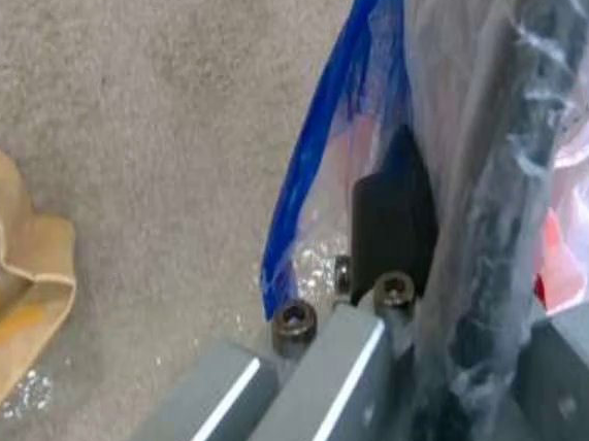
- What's the depth to the spot at column 109, row 24, in cm?
- 40.4 centimetres.
- Quick one: the spot at column 455, row 362 nearer the lens than the spot at column 213, row 188? Return a boolean.
- True
- Which of these two is further from the camera: the spot at column 26, row 236, the spot at column 524, row 88?
- The spot at column 26, row 236.
- Checking: how far is the spot at column 116, row 266 from my camera right now, in cm?
- 42.1 centimetres.
